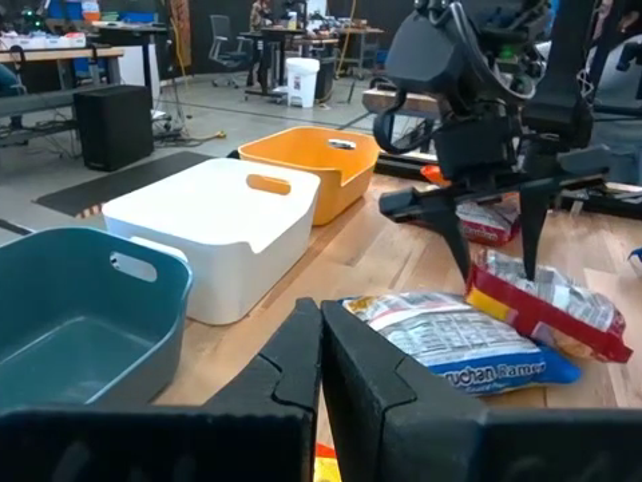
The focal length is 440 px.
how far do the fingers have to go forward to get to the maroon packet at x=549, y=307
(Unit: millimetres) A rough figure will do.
Approximately 179mm.
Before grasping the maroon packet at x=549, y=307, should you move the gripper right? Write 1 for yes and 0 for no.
1
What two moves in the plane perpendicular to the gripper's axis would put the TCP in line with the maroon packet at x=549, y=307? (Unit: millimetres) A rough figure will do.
Right: 179mm, down: 92mm.
